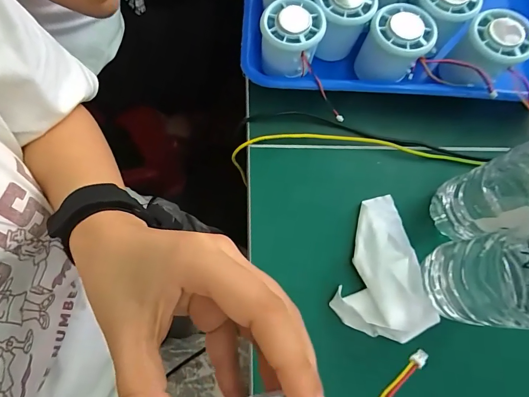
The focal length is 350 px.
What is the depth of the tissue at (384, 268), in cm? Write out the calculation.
Edges: (361, 203), (412, 340)
True size ≈ 12.3 cm
Apparent size = √((412 − 361)² + (340 − 203)²) = 146 px
Depth = focal length × true size ÷ apparent size = 350 × 12.3 ÷ 146 = 29.5 cm
